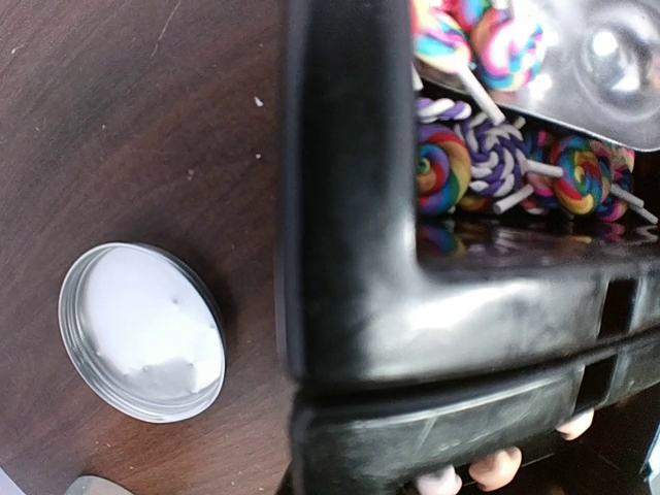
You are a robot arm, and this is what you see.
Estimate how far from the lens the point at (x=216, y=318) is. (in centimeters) around 13.1 centimetres
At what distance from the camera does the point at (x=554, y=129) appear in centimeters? around 9.4 centimetres
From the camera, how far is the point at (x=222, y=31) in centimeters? around 11.5 centimetres
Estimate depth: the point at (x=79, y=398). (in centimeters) around 15.0 centimetres
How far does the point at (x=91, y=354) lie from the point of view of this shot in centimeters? around 14.1 centimetres
